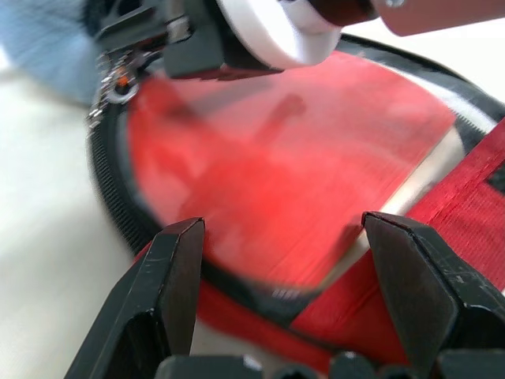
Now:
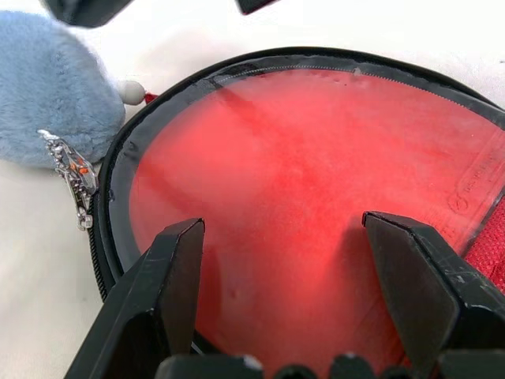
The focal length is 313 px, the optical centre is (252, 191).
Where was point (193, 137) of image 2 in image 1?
hidden
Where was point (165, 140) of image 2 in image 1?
hidden
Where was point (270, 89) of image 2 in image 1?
hidden
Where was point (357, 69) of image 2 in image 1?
[370, 48]
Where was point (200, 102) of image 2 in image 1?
hidden
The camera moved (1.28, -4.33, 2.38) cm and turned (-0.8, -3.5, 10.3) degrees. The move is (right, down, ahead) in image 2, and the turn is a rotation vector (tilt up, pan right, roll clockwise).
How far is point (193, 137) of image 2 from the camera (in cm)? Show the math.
In image 1: hidden, so can't triangulate
Depth ≈ 15.6 cm
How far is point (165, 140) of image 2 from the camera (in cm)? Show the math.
In image 1: hidden, so can't triangulate
Depth ≈ 15.6 cm
